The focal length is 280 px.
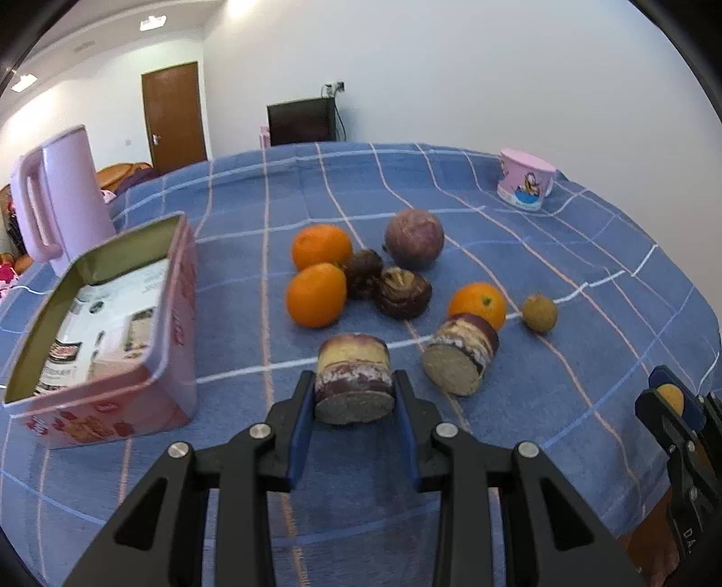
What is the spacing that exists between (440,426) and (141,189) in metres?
0.533

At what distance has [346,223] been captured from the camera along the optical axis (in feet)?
0.926

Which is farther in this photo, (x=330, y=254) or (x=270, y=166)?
(x=270, y=166)

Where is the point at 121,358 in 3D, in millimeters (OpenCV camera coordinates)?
(-163, 35, 141)

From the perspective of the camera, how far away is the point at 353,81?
47.23 inches

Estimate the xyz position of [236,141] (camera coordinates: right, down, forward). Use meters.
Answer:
(-1.343, -1.938, 2.556)

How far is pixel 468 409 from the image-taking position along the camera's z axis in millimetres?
123

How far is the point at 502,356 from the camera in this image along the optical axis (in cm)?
14.7

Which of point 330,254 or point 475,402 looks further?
point 330,254

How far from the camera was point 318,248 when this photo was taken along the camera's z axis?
18.9 cm

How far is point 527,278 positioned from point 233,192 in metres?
0.389

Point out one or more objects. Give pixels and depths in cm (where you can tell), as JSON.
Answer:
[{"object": "open pink tin", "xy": [173, 316], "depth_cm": 12.9}, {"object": "small brown longan", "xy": [539, 312], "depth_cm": 15.4}, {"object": "blue checked cloth", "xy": [563, 406], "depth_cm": 11.7}, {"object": "pink jug", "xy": [59, 198]}, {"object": "purple passion fruit", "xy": [414, 239], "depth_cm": 19.1}, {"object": "pink cartoon mug", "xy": [523, 185], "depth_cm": 34.2}]

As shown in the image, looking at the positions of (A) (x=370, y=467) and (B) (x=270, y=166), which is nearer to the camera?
(A) (x=370, y=467)

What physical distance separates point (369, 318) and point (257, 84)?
2772 millimetres

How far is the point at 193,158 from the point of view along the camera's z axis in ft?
10.315

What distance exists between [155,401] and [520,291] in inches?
9.94

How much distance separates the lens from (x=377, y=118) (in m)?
1.252

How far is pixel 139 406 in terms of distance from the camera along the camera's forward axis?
0.094m
